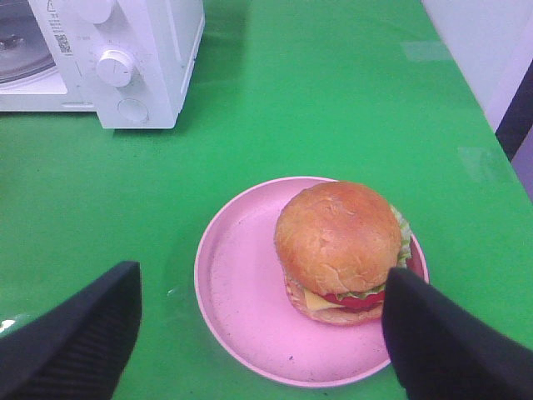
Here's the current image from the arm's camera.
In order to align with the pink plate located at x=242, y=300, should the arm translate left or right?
left
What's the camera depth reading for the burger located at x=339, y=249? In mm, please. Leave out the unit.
307
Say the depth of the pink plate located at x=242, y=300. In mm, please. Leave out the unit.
379
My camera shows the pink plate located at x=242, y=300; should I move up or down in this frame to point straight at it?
down
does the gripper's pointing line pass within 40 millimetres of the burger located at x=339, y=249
no
